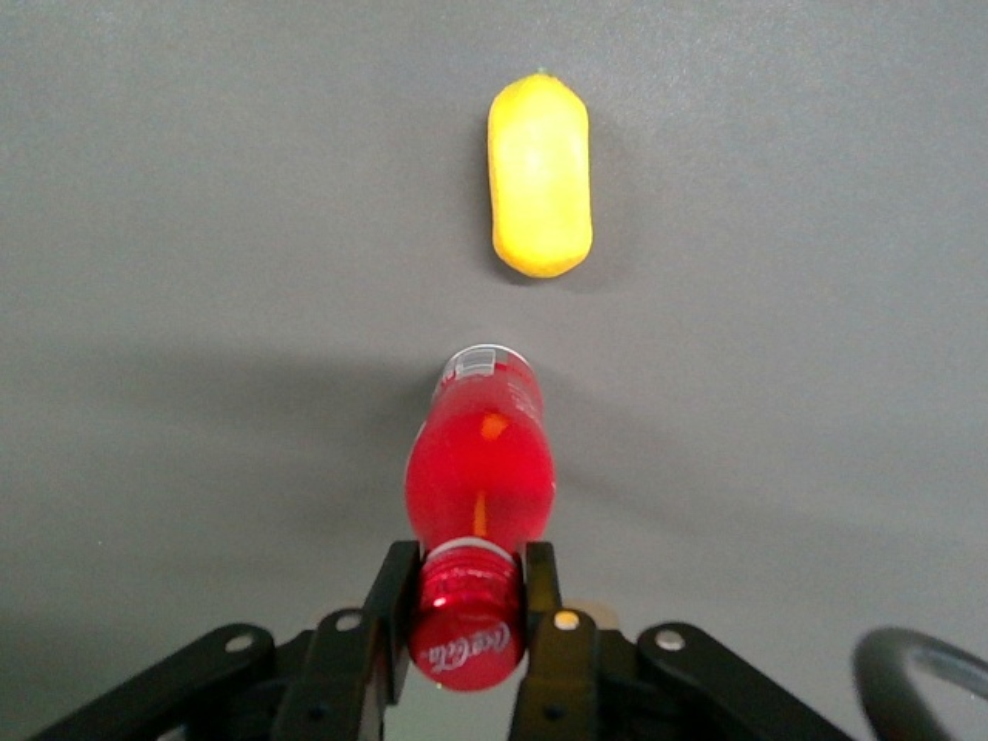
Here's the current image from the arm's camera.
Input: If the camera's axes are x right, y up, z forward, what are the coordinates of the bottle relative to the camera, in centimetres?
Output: (-0.6, -2.9, 16.8)
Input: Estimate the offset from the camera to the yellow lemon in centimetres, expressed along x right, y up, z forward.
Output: (1.4, 9.7, 23.1)
